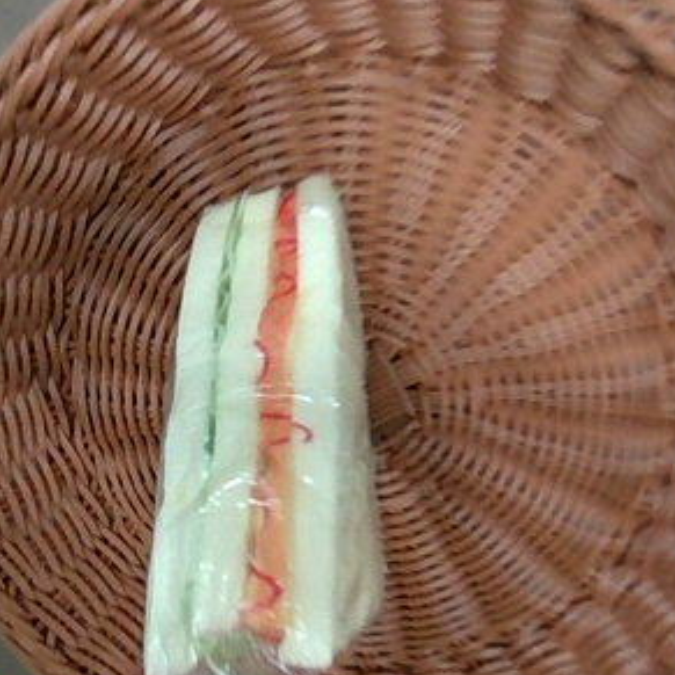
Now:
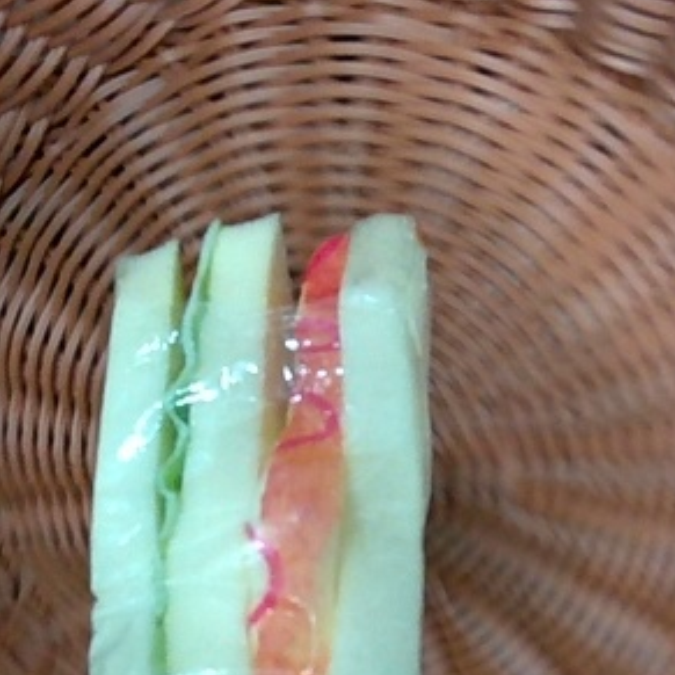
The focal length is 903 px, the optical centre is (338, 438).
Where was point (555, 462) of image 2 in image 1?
[511, 384]
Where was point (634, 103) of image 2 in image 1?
[544, 121]
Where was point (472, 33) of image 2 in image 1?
[425, 80]
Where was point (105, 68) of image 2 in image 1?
[162, 121]
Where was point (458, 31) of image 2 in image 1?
[415, 79]
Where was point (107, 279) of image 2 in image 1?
[172, 276]
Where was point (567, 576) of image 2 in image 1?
[528, 472]
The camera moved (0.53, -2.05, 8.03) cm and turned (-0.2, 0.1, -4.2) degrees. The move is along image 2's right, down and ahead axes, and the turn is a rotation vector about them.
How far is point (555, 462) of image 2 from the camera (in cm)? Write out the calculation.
In image 1: (511, 384)
Lens distortion: small
Without the rotation = (511, 384) rotated by (0.2, -0.1, 4.2) degrees = (513, 394)
Parallax in y = 394 − 462 = -68 px
Pixels from centre = 394 − 438 = -44 px
Depth = (focal length × move down − pixels from centre × move ahead) / parallax = (903 × (-2.05) − (-44) × 8.03) / (-68) = (-1851.15 − (-353.32)) / (-68) = -1497.83 / (-68) = 22.0 cm
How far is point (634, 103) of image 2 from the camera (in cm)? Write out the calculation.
In image 1: (544, 121)
Lens distortion: small
Without the rotation = (544, 121) rotated by (0.2, -0.1, 4.2) degrees = (565, 133)
Parallax in x = 565 − 634 = -69 px
Pixels from centre = 565 − 338 = 227 px
Depth = (focal length × move right − pixels from centre × move ahead) / parallax = (903 × 0.53 − 227 × 8.03) / (-69) = (478.59 − 1822.81) / (-69) = -1344.22 / (-69) = 19.5 cm
